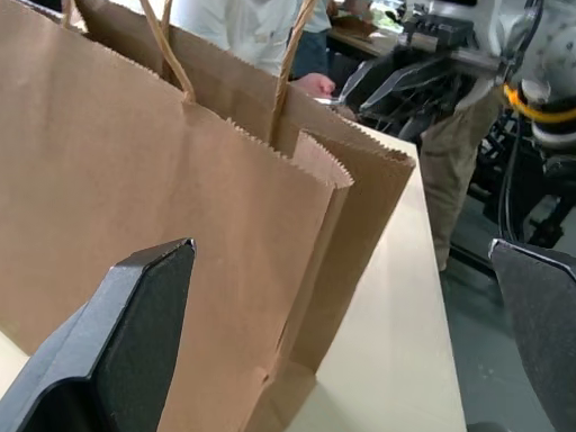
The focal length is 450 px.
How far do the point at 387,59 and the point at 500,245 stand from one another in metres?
0.23

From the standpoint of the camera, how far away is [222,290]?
16.2 cm

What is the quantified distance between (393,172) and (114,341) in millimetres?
123

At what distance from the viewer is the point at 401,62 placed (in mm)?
300

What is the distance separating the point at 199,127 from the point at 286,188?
4.3cm

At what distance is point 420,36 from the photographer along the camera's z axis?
29.3 cm

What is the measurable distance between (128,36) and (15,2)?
0.05 meters

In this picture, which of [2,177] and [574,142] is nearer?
[2,177]

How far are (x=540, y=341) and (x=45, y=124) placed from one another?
205mm

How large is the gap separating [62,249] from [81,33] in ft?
0.31

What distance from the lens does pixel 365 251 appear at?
0.18 m

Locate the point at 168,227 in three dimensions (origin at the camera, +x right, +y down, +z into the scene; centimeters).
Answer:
(-4.6, 0.5, 17.2)

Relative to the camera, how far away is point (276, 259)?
149mm

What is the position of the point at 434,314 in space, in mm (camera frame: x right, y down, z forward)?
(115, 77, 338)

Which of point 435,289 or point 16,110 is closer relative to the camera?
point 16,110

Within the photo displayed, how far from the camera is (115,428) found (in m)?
0.07

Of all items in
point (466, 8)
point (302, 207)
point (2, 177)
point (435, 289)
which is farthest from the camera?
point (435, 289)

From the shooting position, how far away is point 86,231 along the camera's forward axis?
0.641ft

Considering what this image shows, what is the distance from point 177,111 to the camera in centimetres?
16.7

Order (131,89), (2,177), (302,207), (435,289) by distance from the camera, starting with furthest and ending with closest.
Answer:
(435,289) > (2,177) > (131,89) > (302,207)

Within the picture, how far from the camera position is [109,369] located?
0.06 meters

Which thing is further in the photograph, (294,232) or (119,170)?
(119,170)

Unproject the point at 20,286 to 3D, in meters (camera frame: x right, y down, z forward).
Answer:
(-0.131, 0.035, 0.220)
